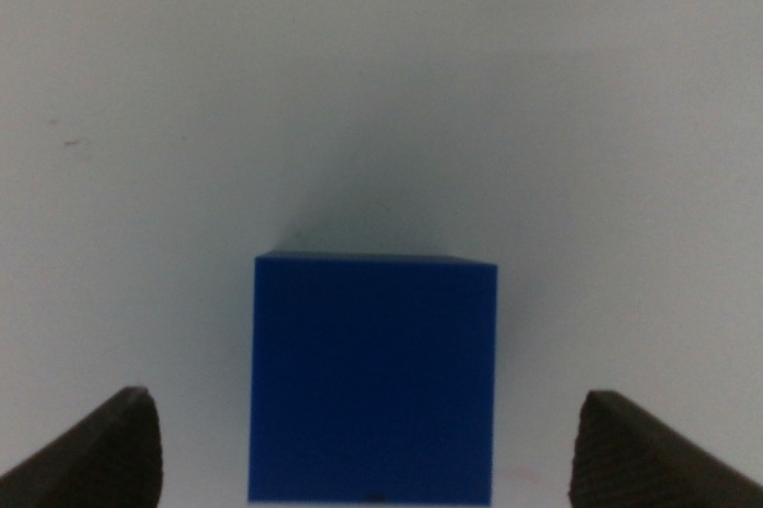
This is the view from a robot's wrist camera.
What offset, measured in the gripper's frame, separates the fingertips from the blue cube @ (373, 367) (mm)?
right: 3 / up: 3 / forward: 21

